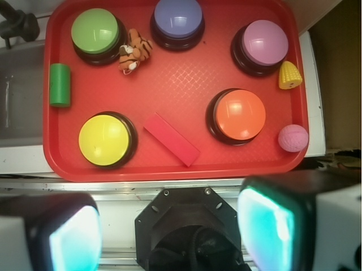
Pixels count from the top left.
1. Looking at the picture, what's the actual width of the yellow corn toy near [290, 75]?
3.2 centimetres
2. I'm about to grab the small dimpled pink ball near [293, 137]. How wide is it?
4.2 centimetres
